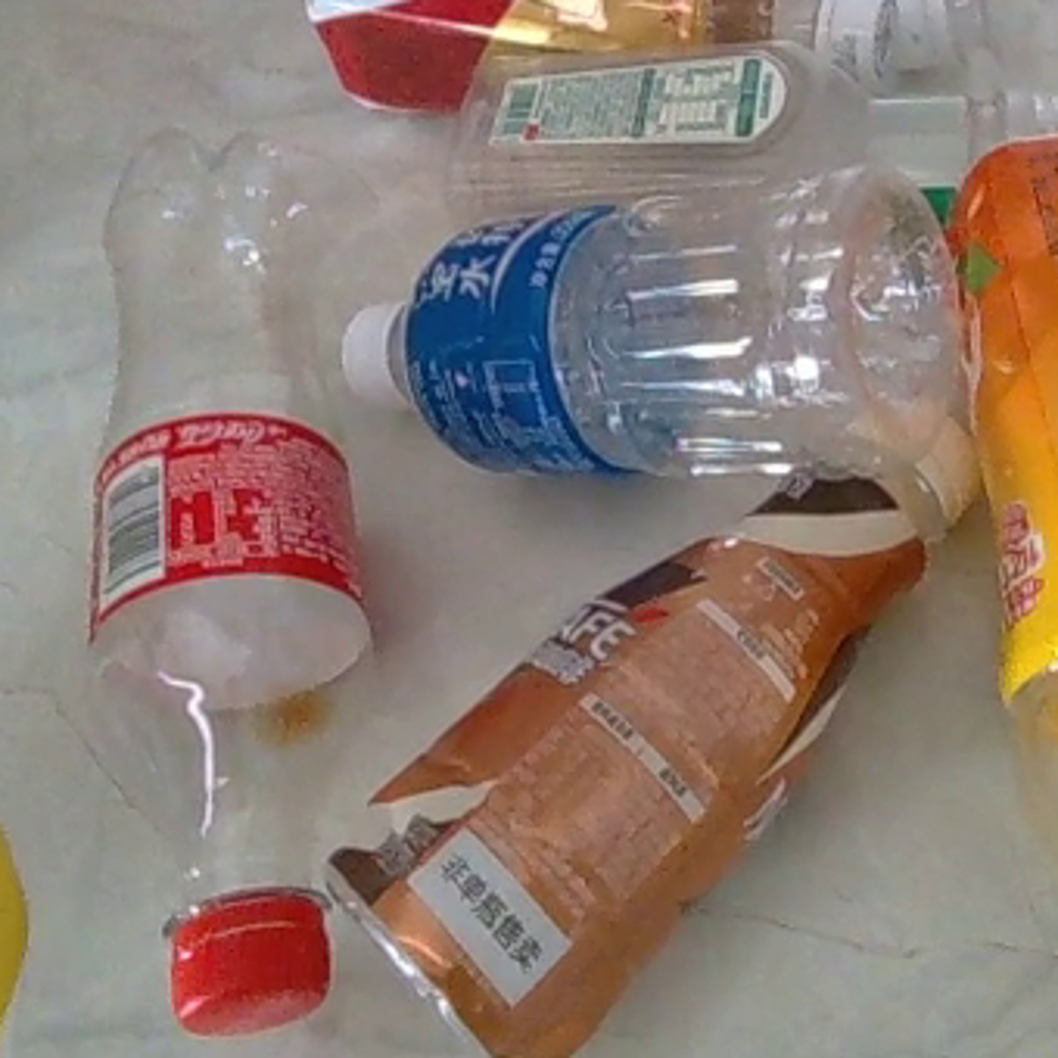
> Pushing the blue-labelled bottle at (767, 328) from its right side in the image, would it travel toward the edge or the middle of the photo?
A) the middle
B) the edge
A) the middle
> Suppose the arm on whichever side of the frame is closer handles the blue-labelled bottle at (767, 328). Is that the left-side arm?
A) no
B) yes
A) no
